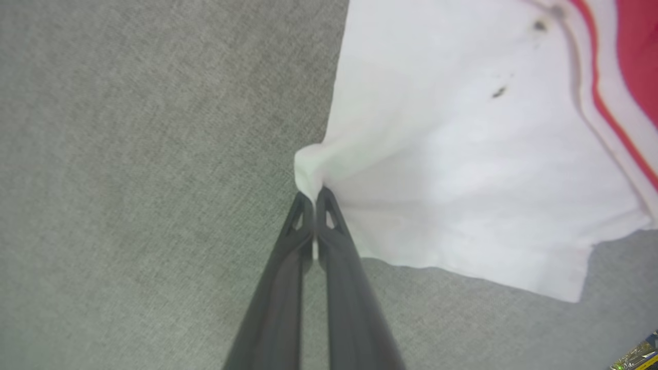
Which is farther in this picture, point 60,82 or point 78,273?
point 78,273

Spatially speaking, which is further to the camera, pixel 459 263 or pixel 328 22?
pixel 459 263

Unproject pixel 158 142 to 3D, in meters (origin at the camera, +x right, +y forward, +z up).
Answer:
(-0.069, 0.102, 0.014)

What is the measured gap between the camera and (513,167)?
0.10 meters

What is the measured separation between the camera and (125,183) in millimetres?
108

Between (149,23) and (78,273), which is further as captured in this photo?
(78,273)

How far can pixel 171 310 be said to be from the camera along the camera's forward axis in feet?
0.41

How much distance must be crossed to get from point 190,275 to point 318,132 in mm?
90

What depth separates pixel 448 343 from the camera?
121mm

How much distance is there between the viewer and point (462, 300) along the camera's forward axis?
0.370 ft

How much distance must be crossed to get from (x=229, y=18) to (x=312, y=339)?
0.462 feet

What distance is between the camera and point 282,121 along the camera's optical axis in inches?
3.77

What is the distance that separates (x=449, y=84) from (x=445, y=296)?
0.299 ft

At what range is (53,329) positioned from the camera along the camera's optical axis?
0.454 feet

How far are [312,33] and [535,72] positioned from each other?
82mm

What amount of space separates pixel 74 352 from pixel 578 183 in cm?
27.9

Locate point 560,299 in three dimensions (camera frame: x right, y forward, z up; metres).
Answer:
(0.112, 0.114, -0.059)

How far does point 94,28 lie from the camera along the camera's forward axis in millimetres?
95

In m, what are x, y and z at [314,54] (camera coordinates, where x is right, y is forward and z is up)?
(-0.004, 0.089, 0.044)

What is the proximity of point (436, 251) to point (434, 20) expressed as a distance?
89 millimetres

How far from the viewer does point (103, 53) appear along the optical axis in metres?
0.10
